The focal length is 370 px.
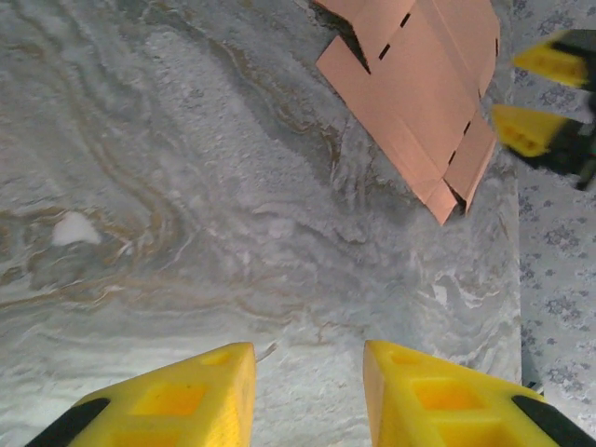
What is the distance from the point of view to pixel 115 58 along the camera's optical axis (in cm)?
20.2

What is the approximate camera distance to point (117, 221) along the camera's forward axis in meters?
0.20

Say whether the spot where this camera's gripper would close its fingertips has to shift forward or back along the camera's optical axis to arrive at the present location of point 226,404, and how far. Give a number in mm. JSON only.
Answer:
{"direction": "back", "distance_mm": 28}

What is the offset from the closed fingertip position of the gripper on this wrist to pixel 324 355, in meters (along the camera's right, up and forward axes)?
(0.017, -0.073, 0.208)

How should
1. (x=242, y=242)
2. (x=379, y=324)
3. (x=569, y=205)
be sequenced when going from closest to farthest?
(x=242, y=242), (x=379, y=324), (x=569, y=205)

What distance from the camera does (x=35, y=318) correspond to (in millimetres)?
179

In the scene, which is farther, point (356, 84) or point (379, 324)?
point (379, 324)

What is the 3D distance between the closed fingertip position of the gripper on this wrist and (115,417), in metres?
0.05

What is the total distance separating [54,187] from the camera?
0.18m

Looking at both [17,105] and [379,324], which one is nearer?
[17,105]

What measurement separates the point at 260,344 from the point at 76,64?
0.20m

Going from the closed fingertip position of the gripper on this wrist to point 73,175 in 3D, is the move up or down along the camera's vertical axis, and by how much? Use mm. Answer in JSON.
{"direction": "up", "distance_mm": 60}

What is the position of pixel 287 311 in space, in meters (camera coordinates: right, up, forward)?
(-0.012, -0.066, 0.277)

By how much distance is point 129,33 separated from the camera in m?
0.21

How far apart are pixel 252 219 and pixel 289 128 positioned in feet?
0.25

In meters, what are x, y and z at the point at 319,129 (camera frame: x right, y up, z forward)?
(0.014, 0.077, 0.299)

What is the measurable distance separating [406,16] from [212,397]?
38.0cm

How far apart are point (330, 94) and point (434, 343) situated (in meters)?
0.29

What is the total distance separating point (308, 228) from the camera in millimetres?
291

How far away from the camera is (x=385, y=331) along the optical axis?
0.35 metres

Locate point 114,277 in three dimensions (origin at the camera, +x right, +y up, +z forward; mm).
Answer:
(-105, -29, 202)

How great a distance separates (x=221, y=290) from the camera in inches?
9.56

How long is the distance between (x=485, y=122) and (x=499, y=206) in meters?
0.13

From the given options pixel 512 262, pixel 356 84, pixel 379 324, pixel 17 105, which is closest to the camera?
pixel 17 105

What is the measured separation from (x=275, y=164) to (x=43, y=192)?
5.68 inches

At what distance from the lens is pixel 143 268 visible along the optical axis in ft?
0.69
